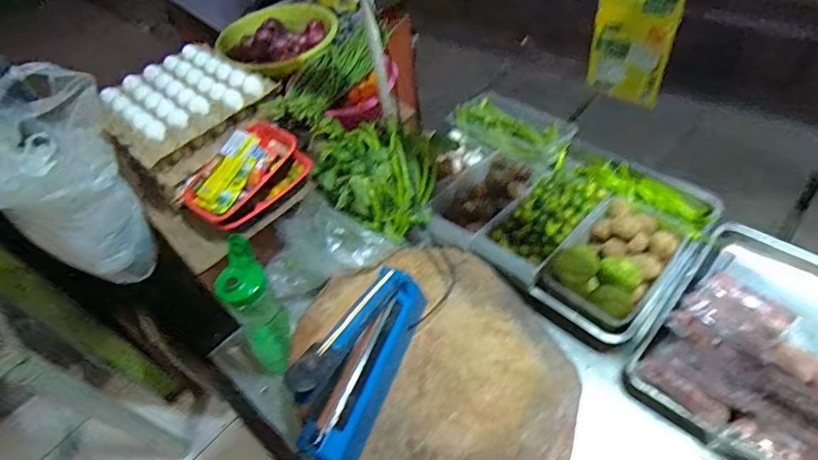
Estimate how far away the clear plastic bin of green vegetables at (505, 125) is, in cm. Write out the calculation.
Endpoints: (457, 105), (566, 149)
Physical size ≈ 27.1 cm
Size in the image = √((566 - 457)² + (149 - 105)²) = 118 px
Focal length ≈ 480 px
Depth = focal length × physical size / size in the image = 480 × 27.1 / 118 = 110.2 cm
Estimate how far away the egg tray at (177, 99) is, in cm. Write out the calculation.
Endpoints: (133, 156), (261, 76)
Physical size ≈ 30.9 cm
Size in the image = √((261 - 133)² + (156 - 76)²) = 151 px
Depth = focal length × physical size / size in the image = 480 × 30.9 / 151 = 98.2 cm
